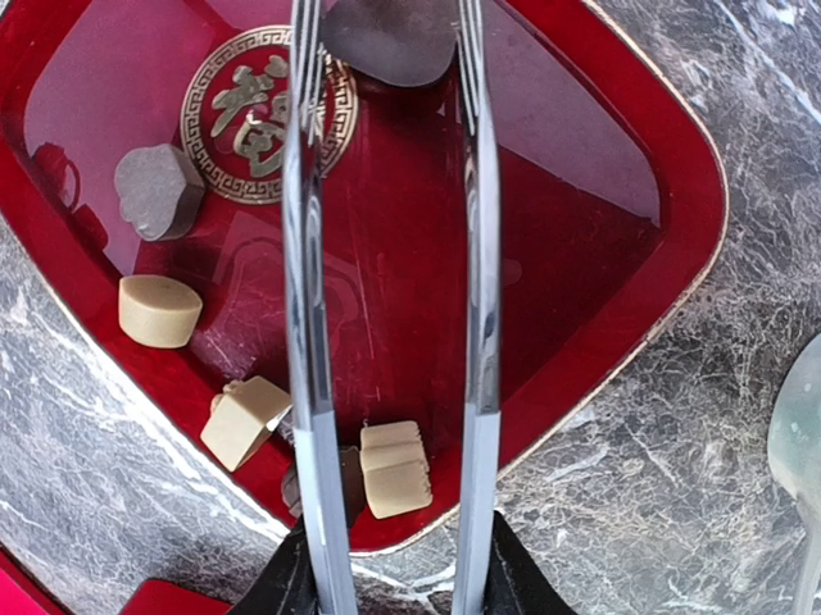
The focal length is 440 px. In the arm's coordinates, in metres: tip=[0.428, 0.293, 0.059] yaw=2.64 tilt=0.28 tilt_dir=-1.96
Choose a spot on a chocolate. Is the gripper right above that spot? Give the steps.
Chocolate: pixel (159, 310)
Spot straight below the gripper: (402, 494)
Error right in the picture ≈ -0.065 m
Error up in the picture ≈ 0.049 m
Picture right, in the arm's axes = (cos(yaw), sin(yaw)) = (cos(2.64), sin(2.64)) = (-0.877, 0.481)
Picture up, in the arm's axes = (-sin(yaw), cos(yaw)) = (-0.481, -0.877)
Move = error right × picture right + error up × picture up = -0.065 × (-0.877, 0.481) + 0.049 × (-0.481, -0.877) = (0.033, -0.074) m
Target = tip + move = (0.428, 0.293) + (0.033, -0.074) = (0.461, 0.219) m
Distance to move = √(0.033² + (-0.074)²) = 0.081 m
Lined up (within 0.02 m)? 0.081 ≥ 0.02, so no
